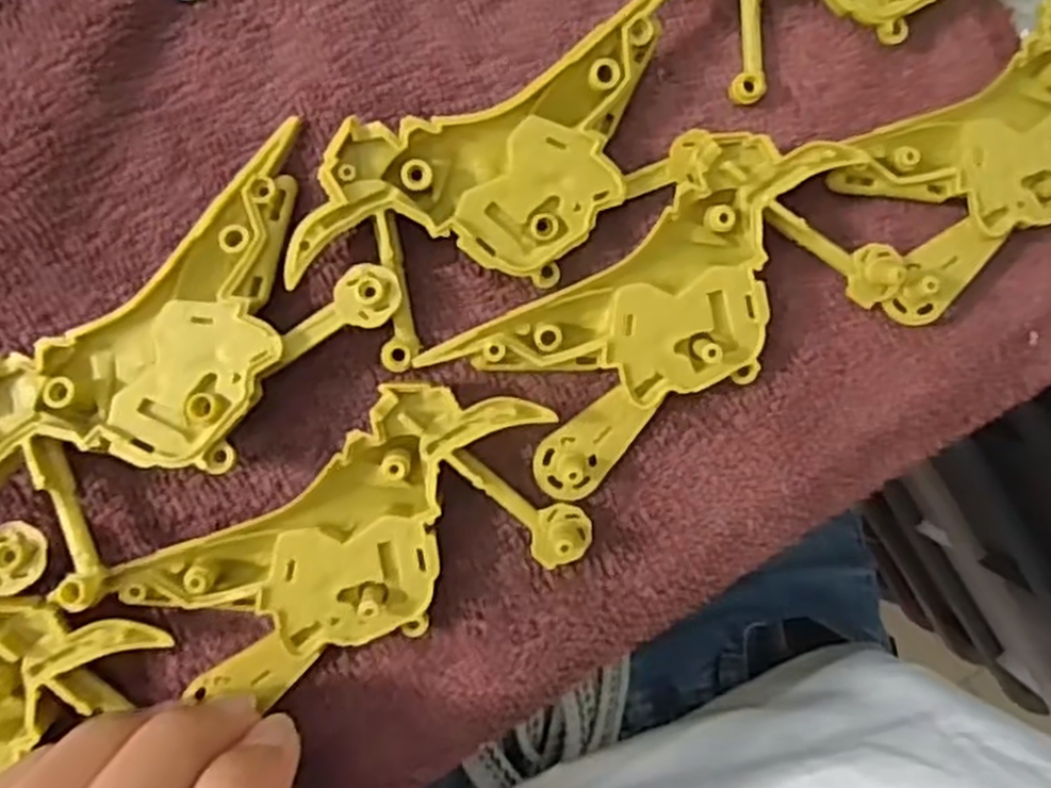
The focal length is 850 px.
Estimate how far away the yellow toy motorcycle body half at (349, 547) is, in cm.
18.7
